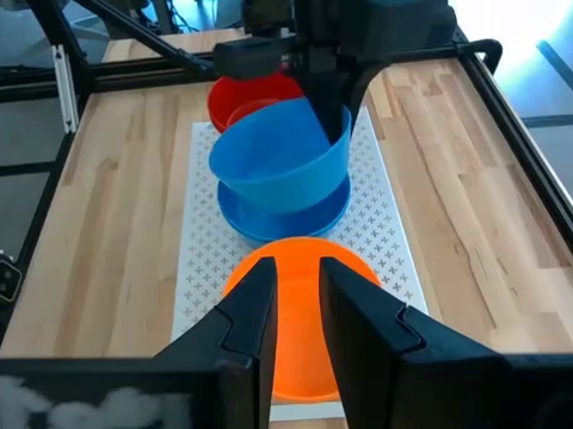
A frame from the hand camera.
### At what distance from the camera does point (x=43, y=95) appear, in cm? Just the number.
75.4

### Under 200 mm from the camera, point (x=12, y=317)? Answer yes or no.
no

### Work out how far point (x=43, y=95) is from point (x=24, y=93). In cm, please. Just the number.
3.6

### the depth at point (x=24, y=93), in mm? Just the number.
748

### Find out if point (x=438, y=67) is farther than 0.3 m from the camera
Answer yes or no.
yes

